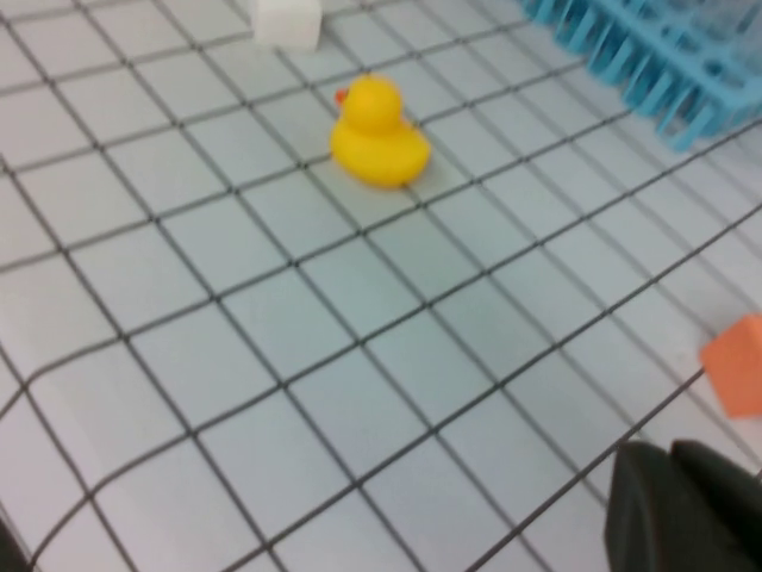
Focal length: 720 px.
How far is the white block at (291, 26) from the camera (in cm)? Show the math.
Physical size: about 3.7 cm
Endpoints: (251, 26), (320, 26)
Size in pixels = 320 - 251 = 69 px
Distance = focal length * physical size / size in pixels = 720 * 3.7 / 69 = 38.6 cm
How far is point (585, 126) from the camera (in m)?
0.43
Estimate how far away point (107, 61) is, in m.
0.36
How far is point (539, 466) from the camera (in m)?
0.29
